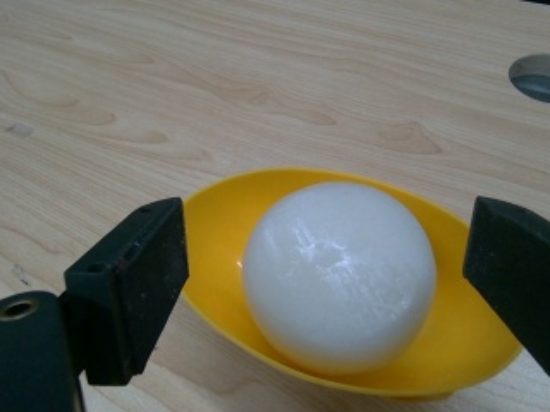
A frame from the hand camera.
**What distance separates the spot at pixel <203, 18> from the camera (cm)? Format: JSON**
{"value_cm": 33.5}

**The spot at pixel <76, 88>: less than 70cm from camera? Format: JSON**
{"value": true}

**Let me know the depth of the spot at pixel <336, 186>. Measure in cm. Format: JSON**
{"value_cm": 13.8}

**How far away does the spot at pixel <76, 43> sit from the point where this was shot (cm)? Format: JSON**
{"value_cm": 33.8}

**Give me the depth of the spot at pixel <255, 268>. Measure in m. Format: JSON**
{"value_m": 0.125}

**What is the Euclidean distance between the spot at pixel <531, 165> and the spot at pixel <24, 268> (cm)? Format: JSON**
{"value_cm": 29.1}

